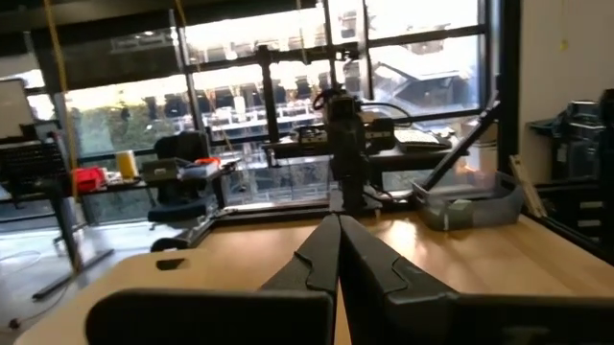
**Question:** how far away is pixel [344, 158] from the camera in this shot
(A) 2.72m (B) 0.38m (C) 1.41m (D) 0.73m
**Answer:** (D)

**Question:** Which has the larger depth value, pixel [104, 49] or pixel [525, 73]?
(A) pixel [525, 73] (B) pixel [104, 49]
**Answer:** (B)

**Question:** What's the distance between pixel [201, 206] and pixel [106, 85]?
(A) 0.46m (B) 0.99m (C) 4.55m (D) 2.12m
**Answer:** (D)

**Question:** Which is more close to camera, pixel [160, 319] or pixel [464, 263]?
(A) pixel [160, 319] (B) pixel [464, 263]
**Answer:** (A)

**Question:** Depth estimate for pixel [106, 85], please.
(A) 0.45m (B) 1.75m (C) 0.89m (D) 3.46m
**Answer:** (D)

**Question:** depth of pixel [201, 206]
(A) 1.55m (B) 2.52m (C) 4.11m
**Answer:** (B)

